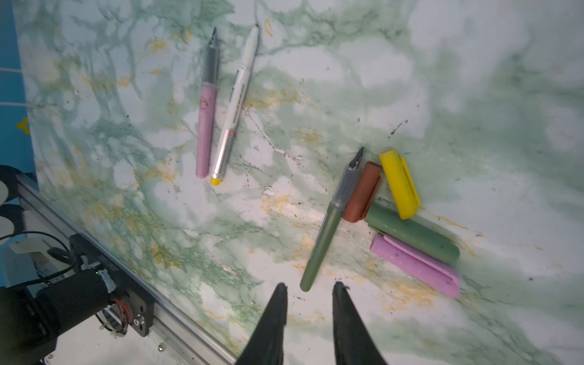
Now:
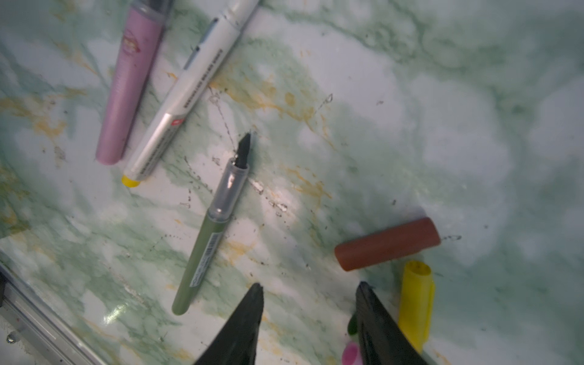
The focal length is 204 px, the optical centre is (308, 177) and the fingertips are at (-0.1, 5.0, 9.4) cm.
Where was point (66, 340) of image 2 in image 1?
[194, 337]
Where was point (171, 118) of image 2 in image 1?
[228, 131]
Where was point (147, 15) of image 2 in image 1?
[208, 86]
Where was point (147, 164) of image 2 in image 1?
[221, 165]
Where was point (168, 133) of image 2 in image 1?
[228, 141]
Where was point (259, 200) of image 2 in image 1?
[285, 160]
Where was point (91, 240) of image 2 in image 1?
[199, 240]
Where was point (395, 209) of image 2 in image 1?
[361, 123]
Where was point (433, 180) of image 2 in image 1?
[374, 94]
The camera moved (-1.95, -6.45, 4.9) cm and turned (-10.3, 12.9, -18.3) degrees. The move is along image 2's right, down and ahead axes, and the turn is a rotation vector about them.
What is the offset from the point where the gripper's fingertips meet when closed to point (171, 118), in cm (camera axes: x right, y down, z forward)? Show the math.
In image 1: (228, 131)
Lens distortion: small
Without the rotation = (228, 131) rotated by (10.3, -12.9, 18.3) degrees = (191, 46)
Disparity in y = 46 - 118 = -72 px
Pixels from centre = 46 - 177 = -131 px
Depth = (focal length × move down - pixels from centre × move ahead) / disparity = (204 × (-6.45) - (-131) × 4.9) / (-72) = (-1315.8 - (-641.9)) / (-72) = -673.9 / (-72) = 9.4 cm
Right of the camera = (x - centre x) × depth / focal length = (171 - 308) × 9.4 / 204 = -6.3 cm
Down from the camera = (y - centre y) × depth / focal length = (118 - 177) × 9.4 / 204 = -2.7 cm
From the fingertips = (right, down, depth) - fingertips = (-6.3, -2.7, 9.4) - (-0.1, 5.0, 9.4) = (-6.2, -7.7, 0.0) cm
Is that point where the fingertips would close? no
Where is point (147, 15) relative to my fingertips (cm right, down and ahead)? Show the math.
In image 1: (208, 86)
Lens distortion: small
Without the rotation = (208, 86) rotated by (10.3, -12.9, 18.3) degrees = (178, -25)
Disparity in y = -25 - 15 = -40 px
Pixels from centre = -25 - 177 = -202 px
Depth = (focal length × move down - pixels from centre × move ahead) / disparity = (204 × (-6.45) - (-202) × 4.9) / (-40) = (-1315.8 - (-989.8)) / (-40) = -326 / (-40) = 8.2 cm
Right of the camera ≈ -6.6 cm
Down from the camera ≈ -6.2 cm
From the fingertips = (right, down, depth) - fingertips = (-6.6, -6.2, 8.2) - (-0.1, 5.0, 9.4) = (-6.5, -11.2, -1.2) cm
Is that point where the fingertips would close? no
